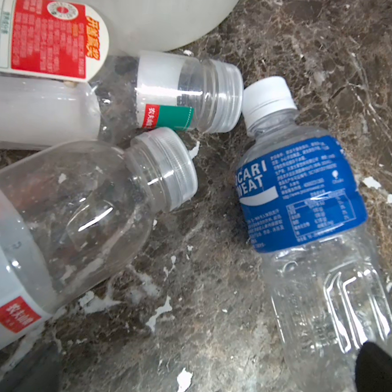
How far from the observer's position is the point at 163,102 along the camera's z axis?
6.35 inches

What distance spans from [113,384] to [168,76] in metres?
0.159

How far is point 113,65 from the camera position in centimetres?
14.3

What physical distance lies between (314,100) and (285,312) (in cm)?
15.3

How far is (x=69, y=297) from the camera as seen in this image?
13.3cm

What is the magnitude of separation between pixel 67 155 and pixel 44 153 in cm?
1.1

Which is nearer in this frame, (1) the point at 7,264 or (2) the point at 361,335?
(1) the point at 7,264

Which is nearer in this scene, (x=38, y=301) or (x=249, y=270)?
(x=38, y=301)

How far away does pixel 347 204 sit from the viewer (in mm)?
146

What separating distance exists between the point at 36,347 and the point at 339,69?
0.904ft

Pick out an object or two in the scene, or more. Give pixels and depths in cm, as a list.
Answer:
- green-and-white-labelled bottle [179,89]: 16.3 cm

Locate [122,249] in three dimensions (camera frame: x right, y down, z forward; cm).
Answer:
(-3.4, 2.3, 14.3)

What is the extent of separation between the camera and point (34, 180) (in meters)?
0.126

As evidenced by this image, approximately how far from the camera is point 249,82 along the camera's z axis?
0.222 metres

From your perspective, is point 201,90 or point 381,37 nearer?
point 201,90

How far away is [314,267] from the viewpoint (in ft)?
0.472

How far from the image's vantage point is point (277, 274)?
158 millimetres

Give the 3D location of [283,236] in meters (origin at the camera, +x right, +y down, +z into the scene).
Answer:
(0.044, 0.019, 0.150)
